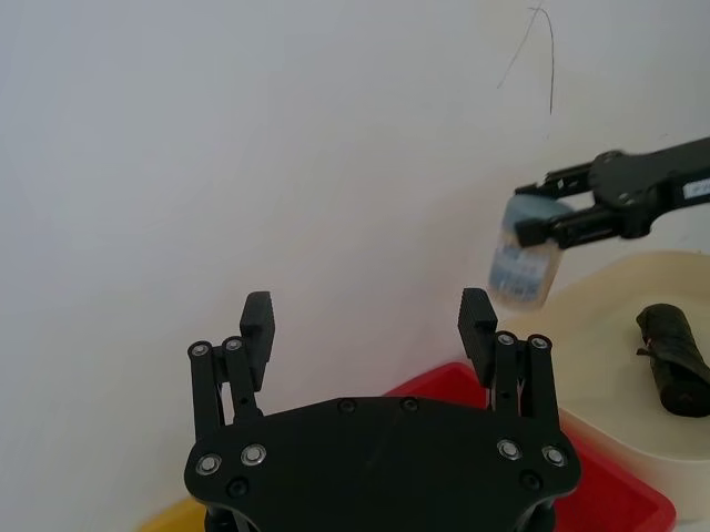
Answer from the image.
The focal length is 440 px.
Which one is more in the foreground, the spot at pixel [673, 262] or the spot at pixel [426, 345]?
Looks like the spot at pixel [426, 345].

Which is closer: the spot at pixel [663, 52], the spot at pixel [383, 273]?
The spot at pixel [383, 273] is closer.

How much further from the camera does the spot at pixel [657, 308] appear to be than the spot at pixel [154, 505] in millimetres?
225 mm behind.

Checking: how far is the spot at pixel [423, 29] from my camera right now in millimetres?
Depth: 409 mm.

